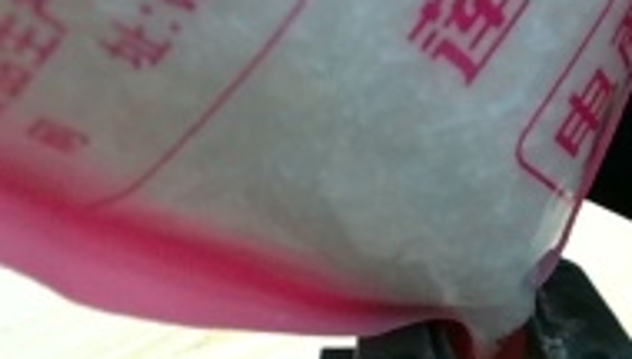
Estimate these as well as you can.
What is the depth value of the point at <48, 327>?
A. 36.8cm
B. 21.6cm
B
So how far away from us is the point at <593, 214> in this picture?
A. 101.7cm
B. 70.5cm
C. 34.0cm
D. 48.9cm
C
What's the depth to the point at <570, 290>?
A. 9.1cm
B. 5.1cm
A
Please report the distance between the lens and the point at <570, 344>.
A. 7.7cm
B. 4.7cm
A
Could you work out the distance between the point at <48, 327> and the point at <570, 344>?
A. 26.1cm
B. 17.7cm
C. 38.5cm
B
